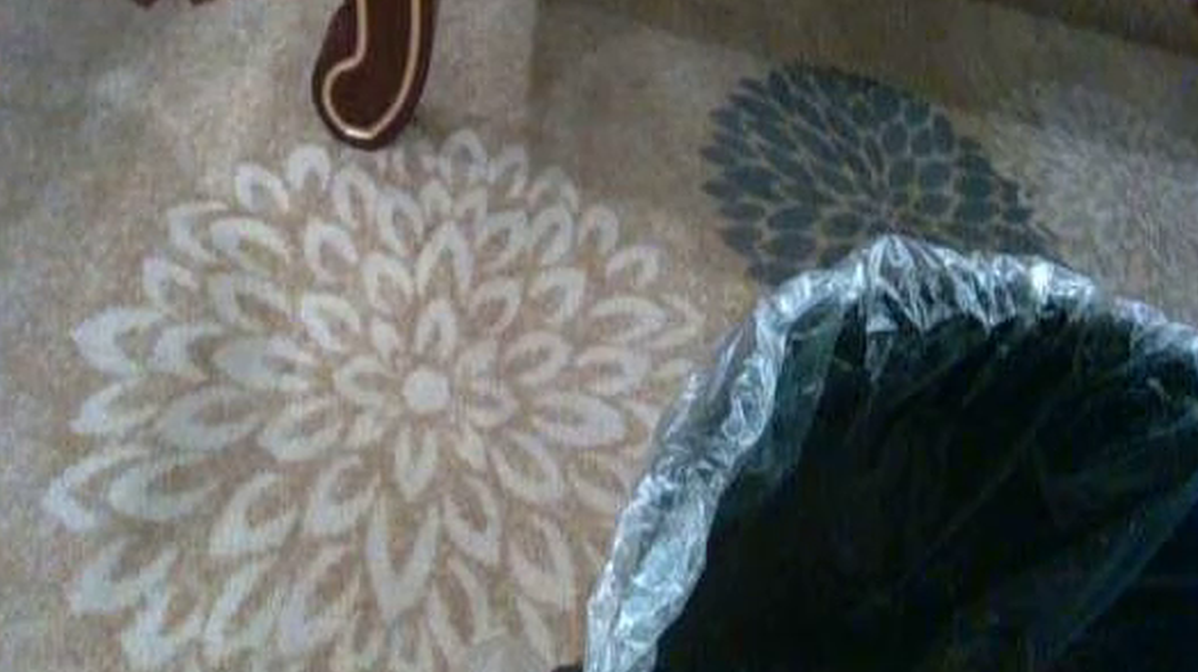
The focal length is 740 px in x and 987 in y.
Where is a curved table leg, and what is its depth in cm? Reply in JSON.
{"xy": [373, 56], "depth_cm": 55.6}
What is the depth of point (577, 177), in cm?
63.9
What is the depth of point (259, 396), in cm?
48.0
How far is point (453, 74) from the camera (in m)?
0.671
